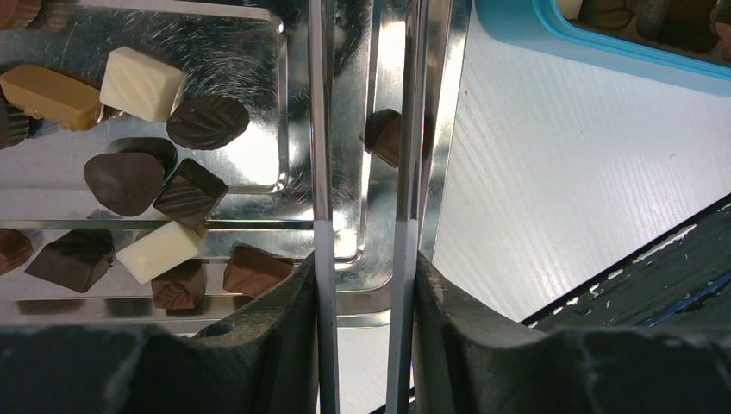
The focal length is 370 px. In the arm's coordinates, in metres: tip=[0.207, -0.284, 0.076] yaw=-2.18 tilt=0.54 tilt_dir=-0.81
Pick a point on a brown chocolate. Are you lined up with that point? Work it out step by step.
Brown chocolate: pixel (254, 272)
Going straight down, the gripper lands at: (353, 200)
Offset right in the image ≈ -0.056 m
Offset up in the image ≈ -0.033 m
Image right, in the arm's axes = (cos(yaw), sin(yaw)) = (cos(-2.18), sin(-2.18)) = (-0.572, -0.820)
Image up, in the arm's axes = (-sin(yaw), cos(yaw)) = (0.820, -0.572)
Move = offset right · image right + offset up · image up = -0.056 · (-0.572, -0.820) + (-0.033) · (0.820, -0.572) = (0.005, 0.065) m
Goal = tip + move = (0.207, -0.284) + (0.005, 0.065) = (0.212, -0.219) m
Length of the move = √(0.005² + 0.065²) = 0.065 m
Lined up (within 0.02 m)? 0.065 ≥ 0.02, so no
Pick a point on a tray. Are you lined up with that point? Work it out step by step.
Tray: pixel (237, 47)
Going straight down, the gripper lands at: (353, 200)
Offset right in the image ≈ -0.053 m
Offset up in the image ≈ 0.081 m
Image right, in the arm's axes = (cos(yaw), sin(yaw)) = (cos(-2.18), sin(-2.18)) = (-0.572, -0.820)
Image up, in the arm's axes = (-sin(yaw), cos(yaw)) = (0.820, -0.572)
Move = offset right · image right + offset up · image up = -0.053 · (-0.572, -0.820) + 0.081 · (0.820, -0.572) = (0.097, -0.003) m
Goal = tip + move = (0.207, -0.284) + (0.097, -0.003) = (0.304, -0.287) m
Length of the move = √(0.097² + (-0.003)²) = 0.097 m
Lined up (within 0.02 m)? 0.097 ≥ 0.02, so no
